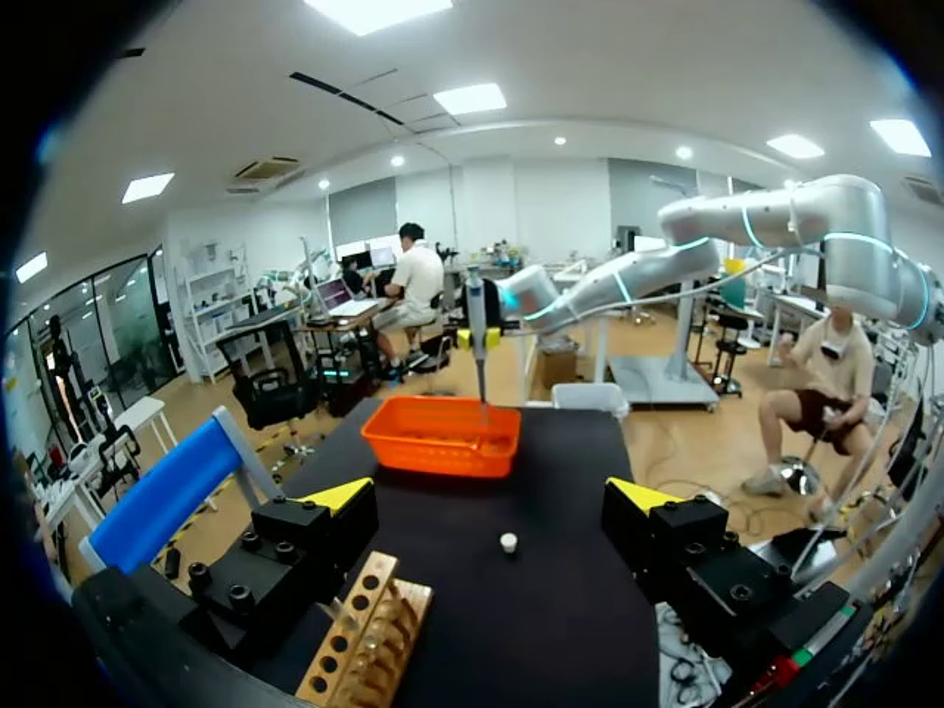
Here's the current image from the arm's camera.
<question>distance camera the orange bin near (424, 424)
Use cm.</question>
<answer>68.7 cm</answer>
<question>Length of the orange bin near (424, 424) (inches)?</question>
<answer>12.5 in</answer>
